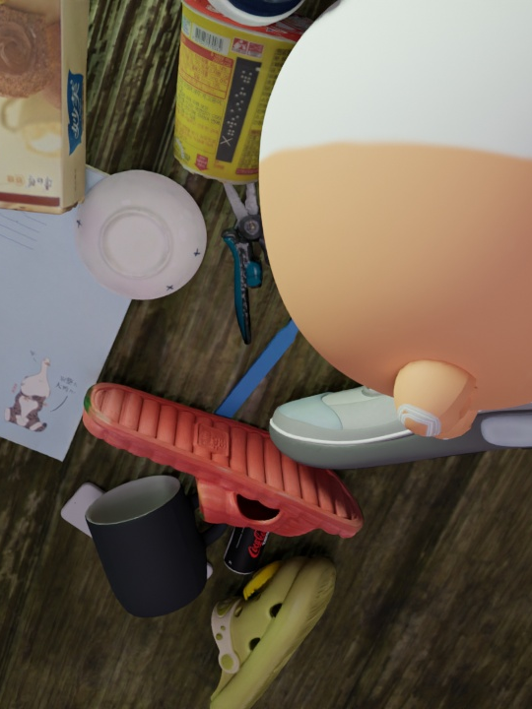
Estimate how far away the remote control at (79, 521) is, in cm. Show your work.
Opposite edges: (78, 488), (207, 579)
True size across the view ≈ 14.5 cm
Size in the image = √((207 − 78)² + (579 − 488)²) = 158 px
Focal length ≈ 900 px
Depth = focal length × true size / size in the image = 900 × 14.5 / 158 = 82.6 cm
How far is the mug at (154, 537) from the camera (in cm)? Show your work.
Opposite edges: (126, 482), (175, 611)
True size across the view ≈ 12.0 cm
Size in the image = √((175 − 126)² + (611 − 482)²) = 138 px
Depth = focal length × true size / size in the image = 900 × 12.0 / 138 = 78.3 cm
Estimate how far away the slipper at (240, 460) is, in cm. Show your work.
Opposite edges: (83, 424), (361, 513)
True size across the view ≈ 24.0 cm
Size in the image = √((361 − 83)² + (513 − 424)²) = 292 px
Depth = focal length × true size / size in the image = 900 × 24.0 / 292 = 74.0 cm
